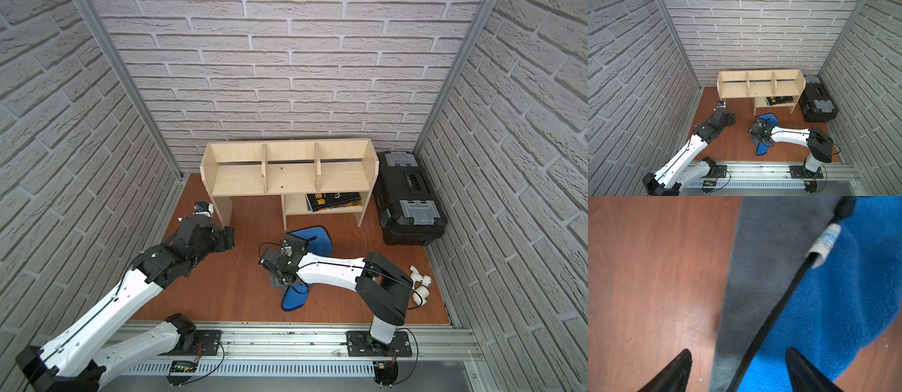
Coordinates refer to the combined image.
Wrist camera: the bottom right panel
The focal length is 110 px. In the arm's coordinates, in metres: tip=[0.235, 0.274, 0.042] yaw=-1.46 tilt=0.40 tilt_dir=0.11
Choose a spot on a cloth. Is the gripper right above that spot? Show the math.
Cloth: at (826, 306)
Spot straight below the gripper: (742, 339)
Gap right in the image ~ 0.089 m
Gap up in the image ~ 0.037 m
Image right, in the arm's axes = (cos(yaw), sin(yaw)) = (cos(-1.46), sin(-1.46)) = (0.111, -0.994)
Image up, in the arm's axes = (-sin(yaw), cos(yaw)) = (0.994, 0.111)
Move = gap right * image right + gap up * image up = 0.089 * (0.111, -0.994) + 0.037 * (0.994, 0.111) = (0.047, -0.084) m
Target = tip + move = (0.235, 0.274) + (0.047, -0.084) = (0.282, 0.190) m
Distance to move = sqrt(0.047**2 + (-0.084)**2) = 0.096 m
Lined up (within 0.02 m)? 0.096 >= 0.02, so no
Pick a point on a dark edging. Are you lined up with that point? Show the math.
Dark edging: at (775, 313)
Spot straight below the gripper: (742, 339)
Gap right in the image ~ 0.037 m
Gap up in the image ~ 0.030 m
Image right, in the arm's axes = (cos(yaw), sin(yaw)) = (cos(-1.46), sin(-1.46)) = (0.111, -0.994)
Image up, in the arm's axes = (-sin(yaw), cos(yaw)) = (0.994, 0.111)
Move = gap right * image right + gap up * image up = 0.037 * (0.111, -0.994) + 0.030 * (0.994, 0.111) = (0.034, -0.033) m
Target = tip + move = (0.235, 0.274) + (0.034, -0.033) = (0.269, 0.241) m
Distance to move = sqrt(0.034**2 + (-0.033)**2) = 0.047 m
Lined up (within 0.02 m)? 0.047 >= 0.02, so no
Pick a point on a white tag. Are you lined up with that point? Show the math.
White tag: at (826, 241)
Spot straight below the gripper: (742, 339)
Gap right in the image ~ 0.075 m
Gap up in the image ~ 0.093 m
Image right, in the arm's axes = (cos(yaw), sin(yaw)) = (cos(-1.46), sin(-1.46)) = (0.111, -0.994)
Image up, in the arm's axes = (-sin(yaw), cos(yaw)) = (0.994, 0.111)
Move = gap right * image right + gap up * image up = 0.075 * (0.111, -0.994) + 0.093 * (0.994, 0.111) = (0.101, -0.064) m
Target = tip + move = (0.235, 0.274) + (0.101, -0.064) = (0.336, 0.210) m
Distance to move = sqrt(0.101**2 + (-0.064)**2) = 0.120 m
Lined up (within 0.02 m)? 0.120 >= 0.02, so no
